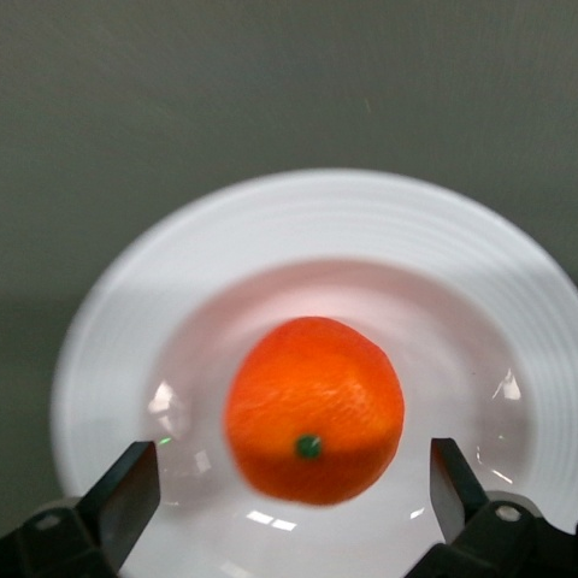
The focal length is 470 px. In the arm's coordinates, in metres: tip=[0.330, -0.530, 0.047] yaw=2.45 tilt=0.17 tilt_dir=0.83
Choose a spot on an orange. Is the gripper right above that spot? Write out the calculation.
Orange: at (314, 406)
Where the gripper would land: (295, 470)
Error right in the picture ≈ 0.008 m
Error up in the picture ≈ 0.028 m
Picture right, in the arm's axes = (cos(yaw), sin(yaw)) = (cos(2.45), sin(2.45)) = (-0.770, 0.638)
Picture up, in the arm's axes = (-sin(yaw), cos(yaw)) = (-0.638, -0.770)
Move = error right × picture right + error up × picture up = 0.008 × (-0.770, 0.638) + 0.028 × (-0.638, -0.770) = (-0.024, -0.016) m
Target = tip + move = (0.330, -0.530) + (-0.024, -0.016) = (0.306, -0.546) m
Distance to move = √((-0.024)² + (-0.016)²) = 0.029 m
Lined up (within 0.02 m)? 0.029 ≥ 0.02, so no
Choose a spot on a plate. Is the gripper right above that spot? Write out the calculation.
Plate: at (488, 334)
Where the gripper would land: (295, 470)
Error right in the picture ≈ 0.078 m
Error up in the picture ≈ 0.036 m
Picture right, in the arm's axes = (cos(yaw), sin(yaw)) = (cos(2.45), sin(2.45)) = (-0.770, 0.638)
Picture up, in the arm's axes = (-sin(yaw), cos(yaw)) = (-0.638, -0.770)
Move = error right × picture right + error up × picture up = 0.078 × (-0.770, 0.638) + 0.036 × (-0.638, -0.770) = (-0.083, 0.022) m
Target = tip + move = (0.330, -0.530) + (-0.083, 0.022) = (0.247, -0.508) m
Distance to move = √((-0.083)² + 0.022²) = 0.086 m
Lined up (within 0.02 m)? 0.086 ≥ 0.02, so no
